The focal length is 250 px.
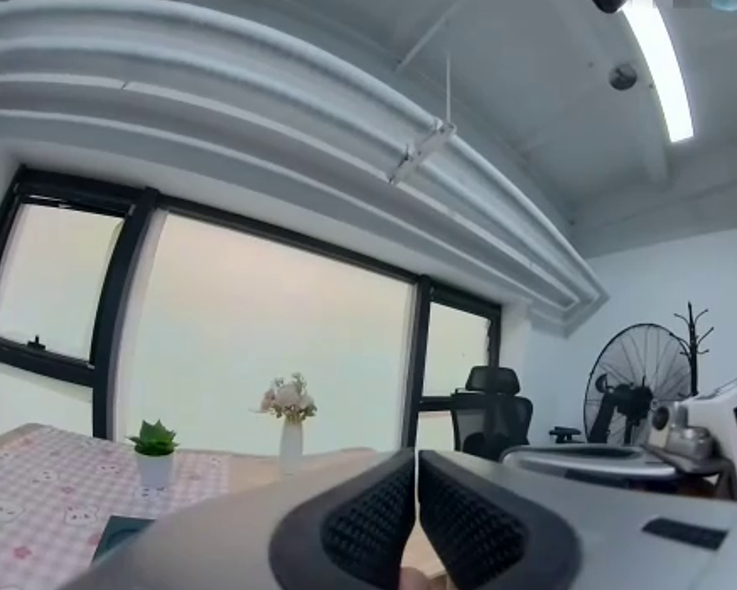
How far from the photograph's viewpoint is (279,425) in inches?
49.38

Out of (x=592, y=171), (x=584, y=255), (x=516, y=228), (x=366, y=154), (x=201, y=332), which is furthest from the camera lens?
(x=584, y=255)

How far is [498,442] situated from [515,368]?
0.83 m

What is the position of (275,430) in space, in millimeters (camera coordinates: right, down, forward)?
(-518, 707, 1240)

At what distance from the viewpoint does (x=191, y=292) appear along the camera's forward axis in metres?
1.20

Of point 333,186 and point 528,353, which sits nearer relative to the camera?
point 333,186

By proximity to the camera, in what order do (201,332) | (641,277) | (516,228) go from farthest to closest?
(641,277)
(516,228)
(201,332)

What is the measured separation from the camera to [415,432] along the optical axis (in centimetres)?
150.4

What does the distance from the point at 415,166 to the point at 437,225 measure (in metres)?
0.52

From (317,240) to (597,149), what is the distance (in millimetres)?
2762

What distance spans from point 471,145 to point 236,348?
2.16 metres

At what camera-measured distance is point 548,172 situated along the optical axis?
2.27m

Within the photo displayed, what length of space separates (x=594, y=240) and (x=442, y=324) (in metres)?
2.28

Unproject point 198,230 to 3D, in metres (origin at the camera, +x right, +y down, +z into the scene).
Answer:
(-0.904, -0.353, 1.265)

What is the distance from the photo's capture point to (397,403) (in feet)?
5.22

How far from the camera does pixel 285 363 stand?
1343 millimetres

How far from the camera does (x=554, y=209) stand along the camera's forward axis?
2.48 meters

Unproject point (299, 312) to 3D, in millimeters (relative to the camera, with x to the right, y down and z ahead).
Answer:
(-389, 95, 1434)

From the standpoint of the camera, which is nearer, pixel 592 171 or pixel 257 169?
pixel 257 169

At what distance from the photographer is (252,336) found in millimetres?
1297

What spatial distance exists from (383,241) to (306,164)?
1.838 ft

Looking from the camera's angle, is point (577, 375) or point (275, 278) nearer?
point (275, 278)

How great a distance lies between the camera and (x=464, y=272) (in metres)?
1.63
